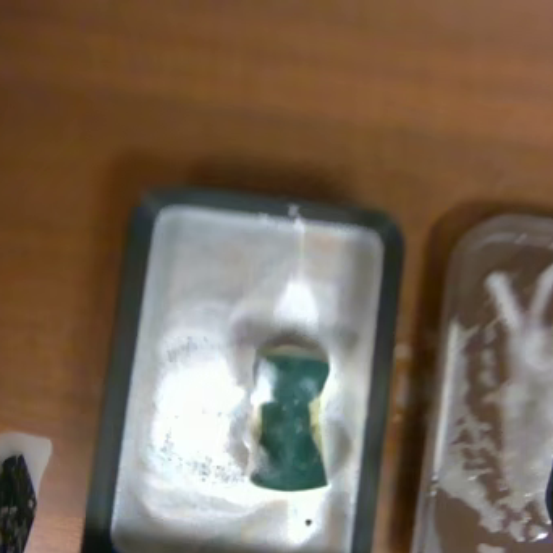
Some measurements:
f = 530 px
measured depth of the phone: phone not visible
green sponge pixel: [293, 424]
